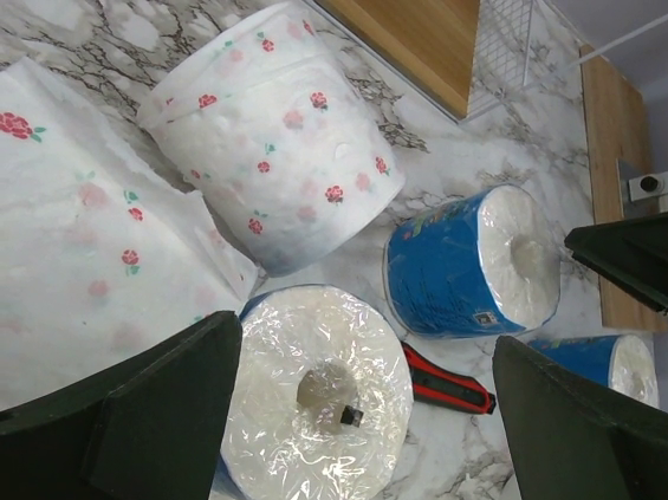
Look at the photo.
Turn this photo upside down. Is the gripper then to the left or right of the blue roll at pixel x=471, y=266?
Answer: right
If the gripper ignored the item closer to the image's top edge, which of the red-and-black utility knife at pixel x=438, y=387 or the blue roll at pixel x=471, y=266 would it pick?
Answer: the red-and-black utility knife
